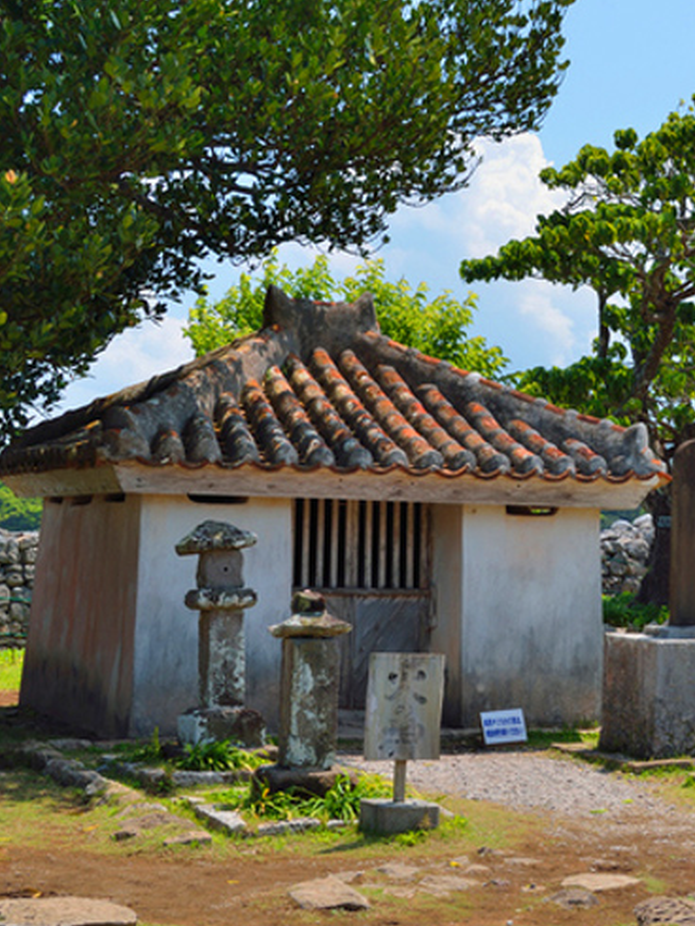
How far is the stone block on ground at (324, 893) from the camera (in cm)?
573.8
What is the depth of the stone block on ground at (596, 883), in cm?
619.9
